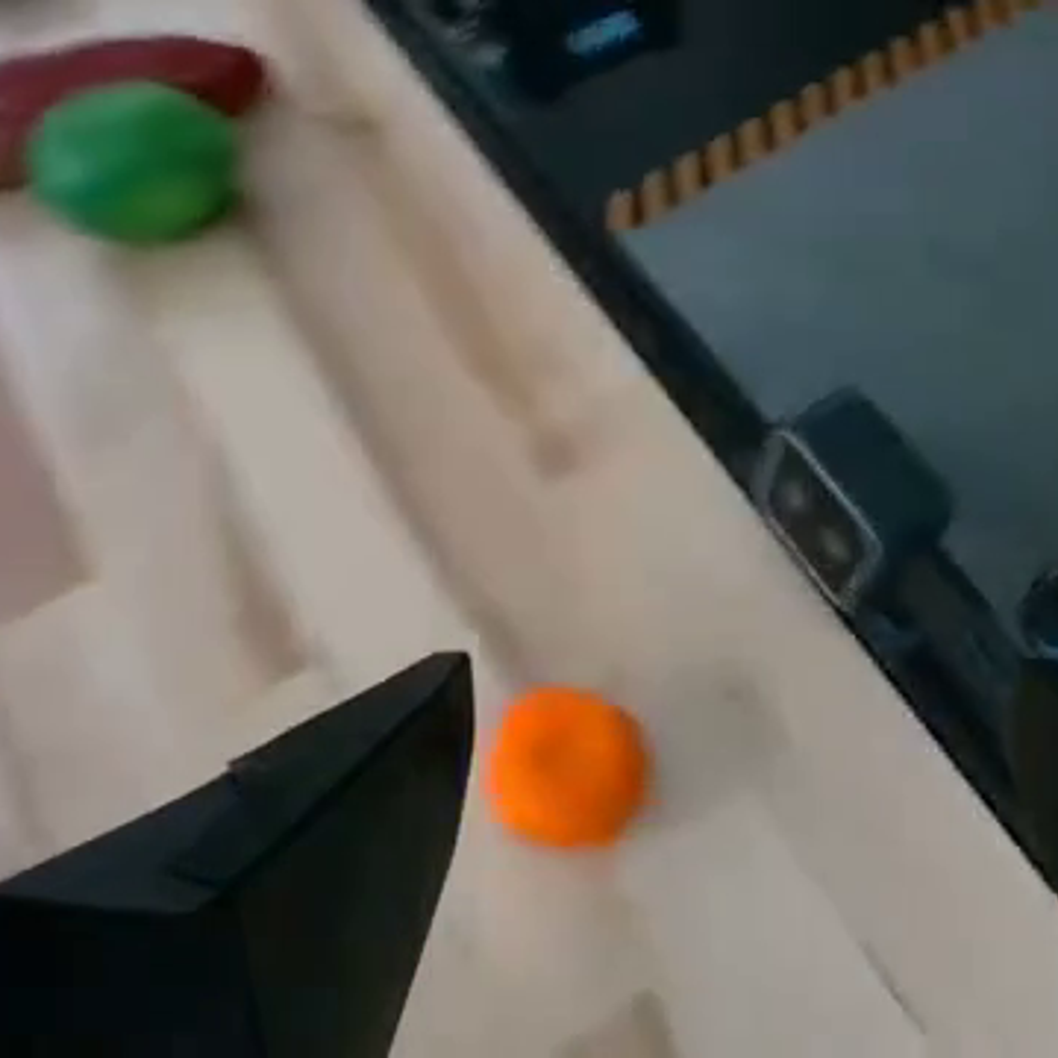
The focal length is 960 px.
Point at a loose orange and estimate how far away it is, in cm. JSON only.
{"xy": [571, 768], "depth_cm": 23.8}
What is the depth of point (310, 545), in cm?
30.0
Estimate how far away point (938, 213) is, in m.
1.32
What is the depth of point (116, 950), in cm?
4.7
